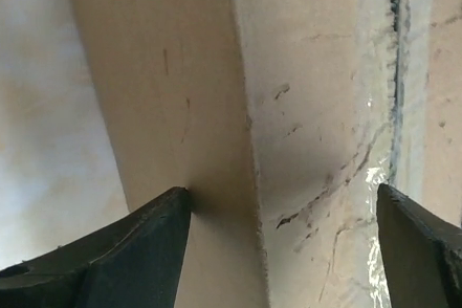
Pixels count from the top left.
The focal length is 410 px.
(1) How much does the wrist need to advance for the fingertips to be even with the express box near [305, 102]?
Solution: 0.005 m from the fingertips.
